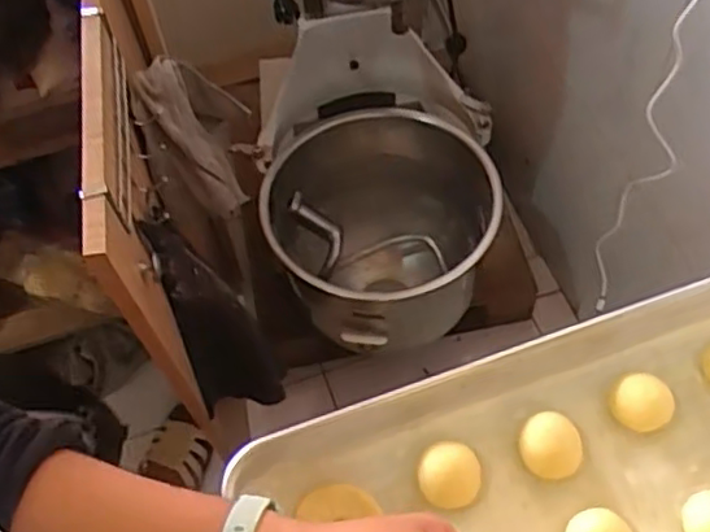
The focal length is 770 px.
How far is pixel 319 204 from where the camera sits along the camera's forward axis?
126.5cm

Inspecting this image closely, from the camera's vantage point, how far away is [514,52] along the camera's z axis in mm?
1336

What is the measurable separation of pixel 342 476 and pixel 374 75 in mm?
810

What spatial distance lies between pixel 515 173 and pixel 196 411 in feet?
2.655

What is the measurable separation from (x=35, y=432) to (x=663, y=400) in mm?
411

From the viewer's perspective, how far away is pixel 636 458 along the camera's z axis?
0.544 meters

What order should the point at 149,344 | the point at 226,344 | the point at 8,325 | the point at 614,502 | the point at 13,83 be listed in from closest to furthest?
the point at 614,502 → the point at 149,344 → the point at 226,344 → the point at 13,83 → the point at 8,325

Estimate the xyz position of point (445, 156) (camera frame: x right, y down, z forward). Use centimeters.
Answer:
(14.1, -17.0, 120.4)

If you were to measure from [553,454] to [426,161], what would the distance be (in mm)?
745

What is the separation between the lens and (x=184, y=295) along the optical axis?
0.830 metres

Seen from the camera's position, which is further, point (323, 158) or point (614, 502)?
point (323, 158)

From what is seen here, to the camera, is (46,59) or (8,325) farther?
(8,325)

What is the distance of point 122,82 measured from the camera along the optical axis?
2.682 feet

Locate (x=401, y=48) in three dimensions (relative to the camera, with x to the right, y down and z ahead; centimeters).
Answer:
(7.0, -32.7, 117.1)

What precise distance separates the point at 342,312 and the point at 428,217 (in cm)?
29.8

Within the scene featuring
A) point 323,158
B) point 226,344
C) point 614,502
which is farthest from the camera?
point 323,158

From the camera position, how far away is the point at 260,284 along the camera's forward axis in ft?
4.552

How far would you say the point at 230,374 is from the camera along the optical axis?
3.209ft

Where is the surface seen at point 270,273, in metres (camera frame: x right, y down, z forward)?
(-0.150, 0.013, 1.374)

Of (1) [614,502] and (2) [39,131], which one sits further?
(2) [39,131]

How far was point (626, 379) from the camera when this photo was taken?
1.799 ft

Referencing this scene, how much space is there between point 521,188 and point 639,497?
0.979 m

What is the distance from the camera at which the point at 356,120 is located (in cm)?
117.0
